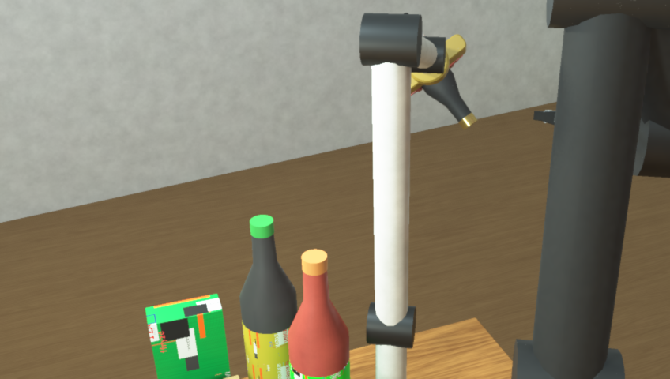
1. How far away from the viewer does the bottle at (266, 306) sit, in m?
0.978m.
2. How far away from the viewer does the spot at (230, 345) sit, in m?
2.436m.
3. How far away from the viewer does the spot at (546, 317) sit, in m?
0.791m.
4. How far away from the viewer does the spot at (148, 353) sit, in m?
2.413m.
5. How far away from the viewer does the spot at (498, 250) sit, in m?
2.875m.
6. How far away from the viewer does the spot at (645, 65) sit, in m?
0.695m.
